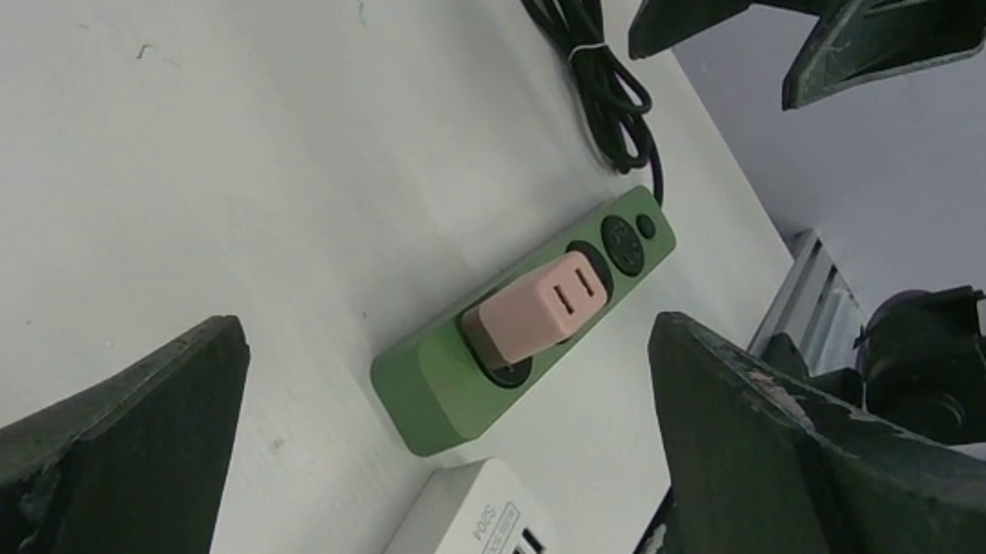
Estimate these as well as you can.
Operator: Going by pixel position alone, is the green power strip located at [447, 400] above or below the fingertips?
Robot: below
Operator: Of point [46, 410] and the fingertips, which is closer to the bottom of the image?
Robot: point [46, 410]
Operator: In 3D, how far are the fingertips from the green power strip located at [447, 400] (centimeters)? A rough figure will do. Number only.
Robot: 16
